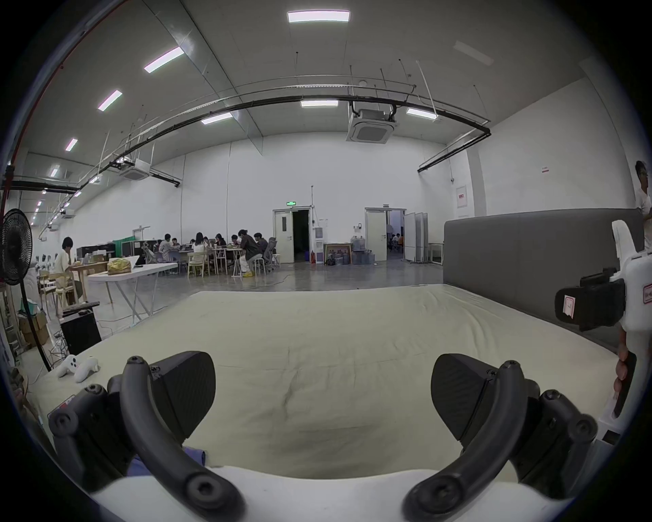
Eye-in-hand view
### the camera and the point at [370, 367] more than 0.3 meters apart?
Yes

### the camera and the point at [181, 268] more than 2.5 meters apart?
Yes

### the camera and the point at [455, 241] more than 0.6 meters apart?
Yes

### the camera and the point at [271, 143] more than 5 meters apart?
Yes

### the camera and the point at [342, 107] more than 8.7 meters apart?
No

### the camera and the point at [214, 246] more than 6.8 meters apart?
No

